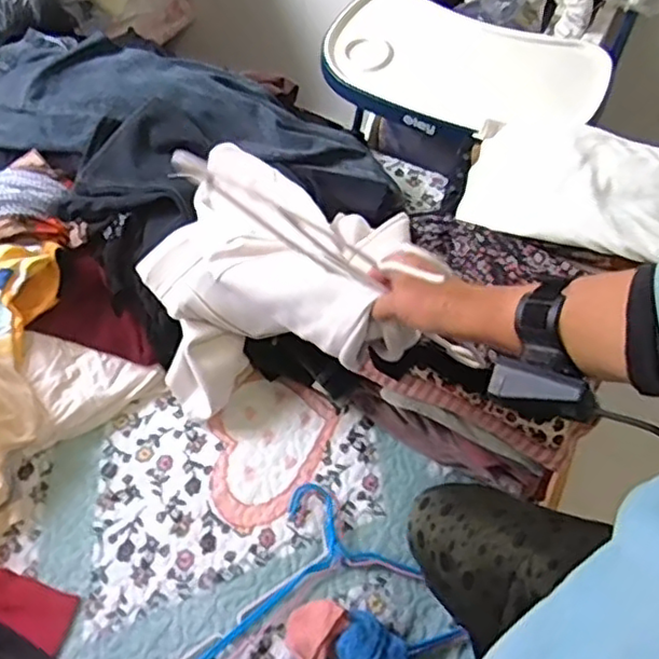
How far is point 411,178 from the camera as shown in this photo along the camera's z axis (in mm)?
1306

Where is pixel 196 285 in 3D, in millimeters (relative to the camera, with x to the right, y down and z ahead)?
(-178, -61, 895)

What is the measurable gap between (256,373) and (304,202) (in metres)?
0.274

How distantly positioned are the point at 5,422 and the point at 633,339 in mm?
784

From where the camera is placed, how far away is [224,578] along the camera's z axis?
87.5cm

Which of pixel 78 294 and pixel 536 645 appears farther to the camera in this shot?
pixel 78 294

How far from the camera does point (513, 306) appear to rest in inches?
20.65

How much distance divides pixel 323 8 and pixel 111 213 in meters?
0.931

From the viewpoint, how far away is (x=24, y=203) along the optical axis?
1065mm

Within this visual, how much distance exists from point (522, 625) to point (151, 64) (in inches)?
44.62

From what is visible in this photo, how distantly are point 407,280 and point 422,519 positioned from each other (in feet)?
1.053

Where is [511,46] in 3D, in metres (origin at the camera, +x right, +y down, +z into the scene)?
(0.344, -0.535, 1.241)

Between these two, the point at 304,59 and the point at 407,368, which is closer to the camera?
the point at 407,368

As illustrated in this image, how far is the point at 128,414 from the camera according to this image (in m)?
1.005

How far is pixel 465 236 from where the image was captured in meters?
0.890

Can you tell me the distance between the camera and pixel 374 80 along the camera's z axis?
4.068 ft

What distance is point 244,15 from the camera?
1.812 metres

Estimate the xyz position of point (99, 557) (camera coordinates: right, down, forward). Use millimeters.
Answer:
(-297, 290, 892)

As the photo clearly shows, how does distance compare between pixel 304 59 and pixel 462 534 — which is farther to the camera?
pixel 304 59

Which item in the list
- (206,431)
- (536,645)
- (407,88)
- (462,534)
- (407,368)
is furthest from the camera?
(407,88)

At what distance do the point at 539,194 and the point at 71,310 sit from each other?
69.3cm

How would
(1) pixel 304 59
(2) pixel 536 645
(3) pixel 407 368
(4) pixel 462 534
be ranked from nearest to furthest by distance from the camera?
(2) pixel 536 645, (4) pixel 462 534, (3) pixel 407 368, (1) pixel 304 59

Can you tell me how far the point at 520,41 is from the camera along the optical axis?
126.3 centimetres
